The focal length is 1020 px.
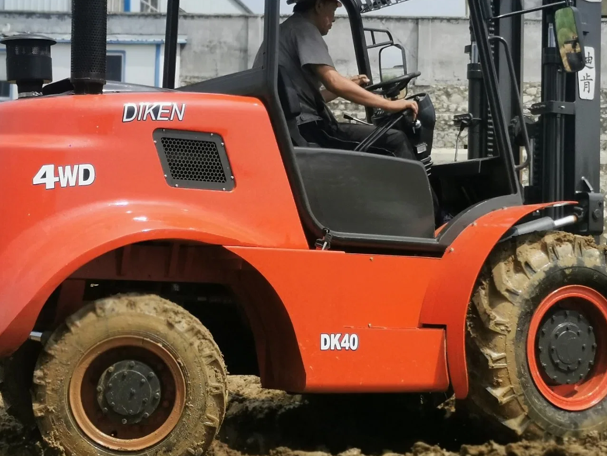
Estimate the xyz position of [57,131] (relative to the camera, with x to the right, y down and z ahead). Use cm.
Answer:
(-110, -43, 465)

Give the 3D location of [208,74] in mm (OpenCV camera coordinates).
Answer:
(-2256, -3651, 24504)

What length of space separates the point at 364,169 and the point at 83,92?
142 centimetres

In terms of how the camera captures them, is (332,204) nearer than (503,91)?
Yes

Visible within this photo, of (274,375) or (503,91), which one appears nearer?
(274,375)

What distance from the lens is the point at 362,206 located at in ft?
17.0

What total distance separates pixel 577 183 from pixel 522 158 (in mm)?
1260

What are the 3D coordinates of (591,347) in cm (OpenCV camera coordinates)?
(160, 66, 563)

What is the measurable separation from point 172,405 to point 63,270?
0.82 meters

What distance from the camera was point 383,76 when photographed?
616cm

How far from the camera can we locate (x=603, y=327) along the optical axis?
18.7ft

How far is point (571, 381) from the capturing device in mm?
5566

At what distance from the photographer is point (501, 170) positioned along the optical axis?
18.7 ft

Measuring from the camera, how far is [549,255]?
5.49m

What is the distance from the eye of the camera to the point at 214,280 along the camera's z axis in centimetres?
500

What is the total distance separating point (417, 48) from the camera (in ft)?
79.5

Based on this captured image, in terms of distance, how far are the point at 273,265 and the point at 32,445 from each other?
152cm

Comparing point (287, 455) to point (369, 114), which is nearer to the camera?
point (287, 455)

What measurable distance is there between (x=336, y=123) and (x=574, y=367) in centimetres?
186

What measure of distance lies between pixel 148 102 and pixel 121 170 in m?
0.36

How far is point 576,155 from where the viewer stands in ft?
20.5
